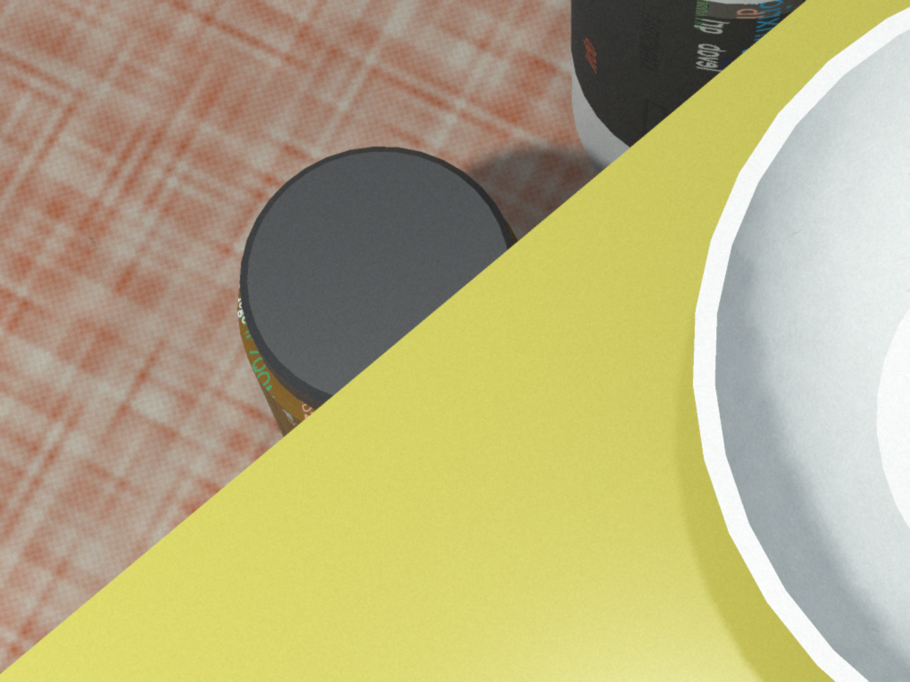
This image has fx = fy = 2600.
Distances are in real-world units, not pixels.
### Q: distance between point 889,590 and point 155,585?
4.3 inches

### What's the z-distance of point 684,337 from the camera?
15.9 inches

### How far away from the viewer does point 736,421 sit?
14.5 inches

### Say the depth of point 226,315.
28.1 inches

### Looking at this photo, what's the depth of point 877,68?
14.9 inches

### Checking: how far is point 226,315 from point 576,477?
12.9 inches

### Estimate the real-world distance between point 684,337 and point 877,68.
2.1 inches

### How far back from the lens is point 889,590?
14.9 inches

